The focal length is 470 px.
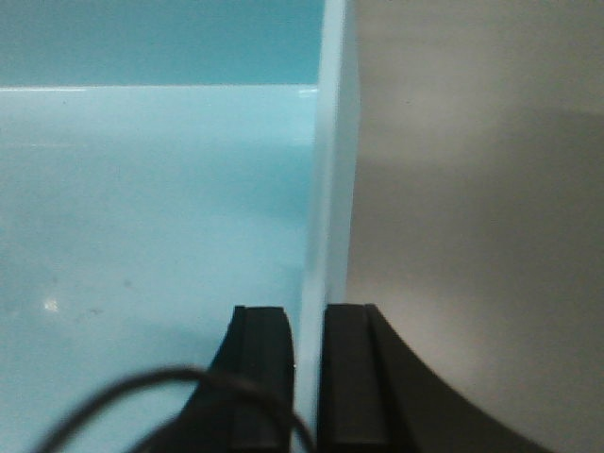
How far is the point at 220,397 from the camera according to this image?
0.079m

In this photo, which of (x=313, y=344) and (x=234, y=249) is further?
(x=234, y=249)

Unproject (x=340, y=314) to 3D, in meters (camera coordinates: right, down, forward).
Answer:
(0.009, 0.024, 0.109)

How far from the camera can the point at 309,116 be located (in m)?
0.232

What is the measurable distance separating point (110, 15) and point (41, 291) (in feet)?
0.449

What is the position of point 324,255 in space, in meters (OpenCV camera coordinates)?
(0.006, 0.011, 0.118)

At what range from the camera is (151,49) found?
0.215 meters

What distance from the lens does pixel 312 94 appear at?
0.766ft

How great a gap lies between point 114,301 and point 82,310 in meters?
0.017

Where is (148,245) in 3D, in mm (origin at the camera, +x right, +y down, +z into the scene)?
(-73, 16, 226)

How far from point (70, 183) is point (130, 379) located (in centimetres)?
10.0

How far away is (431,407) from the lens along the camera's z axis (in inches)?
2.98

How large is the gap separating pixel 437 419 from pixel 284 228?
0.529ft

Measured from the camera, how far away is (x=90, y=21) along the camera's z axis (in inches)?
8.23

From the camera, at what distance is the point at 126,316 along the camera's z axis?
0.749 ft

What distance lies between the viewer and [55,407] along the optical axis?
225 mm

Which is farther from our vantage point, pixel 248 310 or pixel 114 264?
pixel 114 264

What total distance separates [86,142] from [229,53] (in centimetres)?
8.0

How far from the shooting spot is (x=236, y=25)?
19.8cm

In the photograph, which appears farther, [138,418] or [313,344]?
[138,418]
